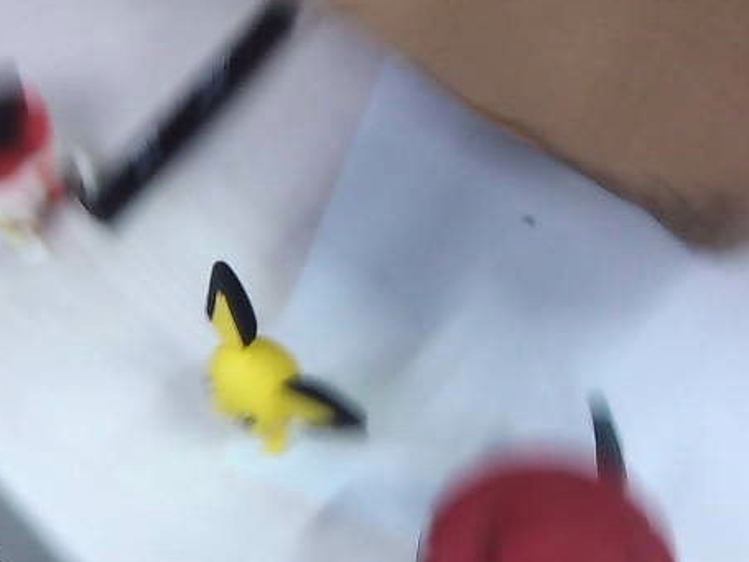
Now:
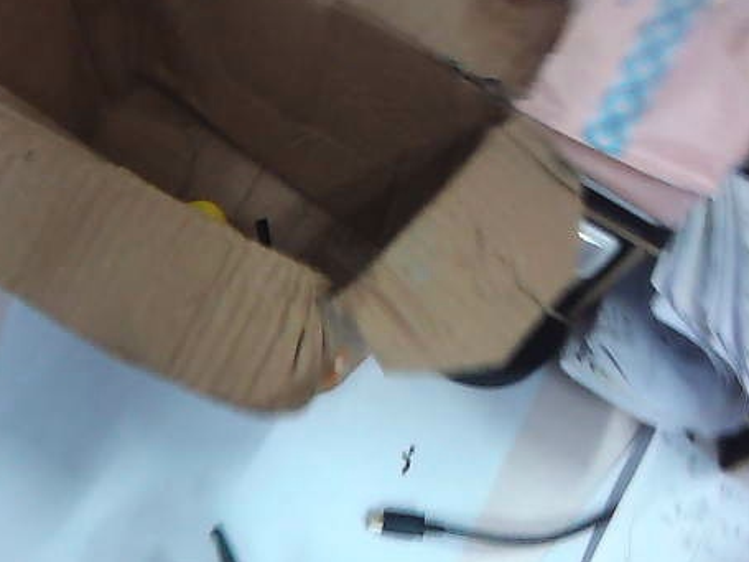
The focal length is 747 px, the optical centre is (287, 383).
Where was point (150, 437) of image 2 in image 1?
[506, 306]
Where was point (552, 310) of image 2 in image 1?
out of view
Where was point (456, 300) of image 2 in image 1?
out of view
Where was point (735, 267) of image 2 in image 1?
out of view
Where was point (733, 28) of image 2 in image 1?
out of view
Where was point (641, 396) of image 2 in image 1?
out of view
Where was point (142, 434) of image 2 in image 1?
[496, 300]
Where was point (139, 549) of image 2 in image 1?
[478, 433]
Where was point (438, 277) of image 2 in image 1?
out of view
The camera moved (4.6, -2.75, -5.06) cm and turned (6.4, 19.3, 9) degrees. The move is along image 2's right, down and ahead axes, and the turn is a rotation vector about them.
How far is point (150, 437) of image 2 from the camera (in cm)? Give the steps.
In image 1: (506, 306)
Lens distortion: small
With the camera's turn undone = (506, 306) rotated by (-6.4, -19.3, -9) degrees = (241, 379)
Shift in x = 241 - 150 = 91 px
Pixels from centre = 241 - 287 = -46 px
Depth = (focal length × move right - pixels from centre × move ahead) / shift = (747 × 4.6 - (-46) × (-5.06)) / 91 = (3436.2 - 232.76) / 91 = 3203.44 / 91 = 35.2 cm
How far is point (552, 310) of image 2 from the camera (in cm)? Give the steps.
In image 1: out of view, so can't triangulate
Depth by eye ≈ 39.8 cm
